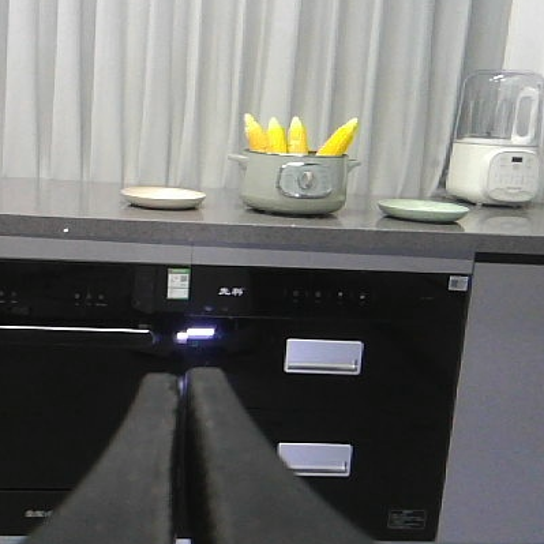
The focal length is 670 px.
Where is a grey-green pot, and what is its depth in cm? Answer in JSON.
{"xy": [292, 184], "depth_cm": 142.2}
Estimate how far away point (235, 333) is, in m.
1.401
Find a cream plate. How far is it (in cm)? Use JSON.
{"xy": [162, 198], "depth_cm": 156.2}
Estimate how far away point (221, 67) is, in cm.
189.7
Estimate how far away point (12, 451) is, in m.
1.416
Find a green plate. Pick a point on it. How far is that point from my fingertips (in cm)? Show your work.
Where the fingertips would meet: at (179, 415), depth ≈ 12.0 cm
Green plate: at (423, 210), depth ≈ 148.3 cm
Forward = object depth - fingertip depth = 148.3 - 12.0 = 136.3 cm
Right of the fingertips ≈ 53.6 cm
Down from the fingertips ≈ -10.9 cm
Straight-line distance = sqrt(forward^2 + right^2 + down^2) = sqrt(136.3^2 + 53.6^2 + (-10.9)^2) = 146.9 cm
